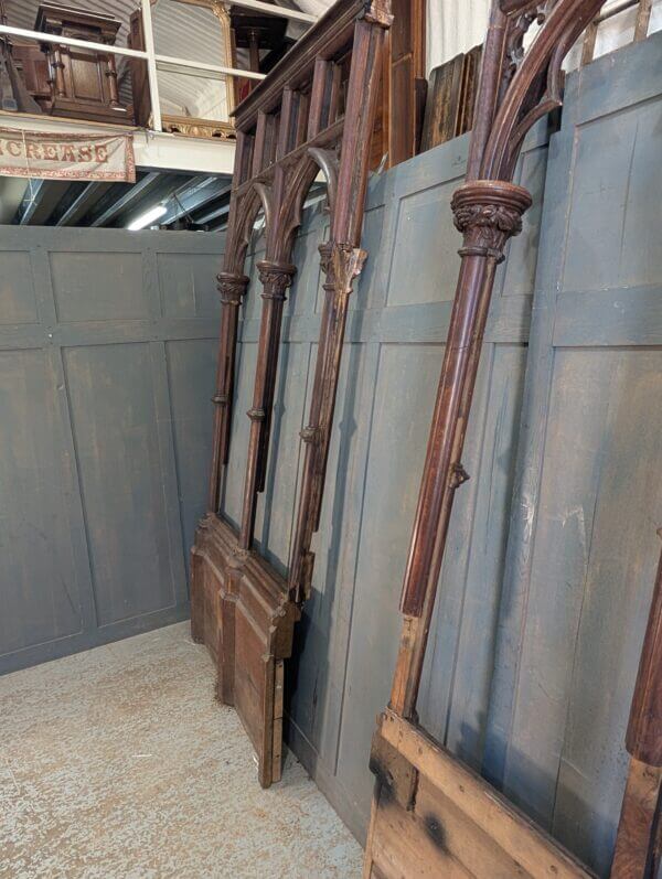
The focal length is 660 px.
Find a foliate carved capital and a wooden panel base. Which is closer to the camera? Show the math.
Foliate carved capital: pixel (489, 215), depth ≈ 168.1 cm
Wooden panel base: pixel (244, 633), depth ≈ 290.4 cm
Depths: 168.1 < 290.4
Answer: foliate carved capital
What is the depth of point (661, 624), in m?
1.379
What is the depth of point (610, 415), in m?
1.653
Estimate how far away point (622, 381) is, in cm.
163.0
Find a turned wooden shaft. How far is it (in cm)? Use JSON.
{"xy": [338, 291], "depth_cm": 240.4}
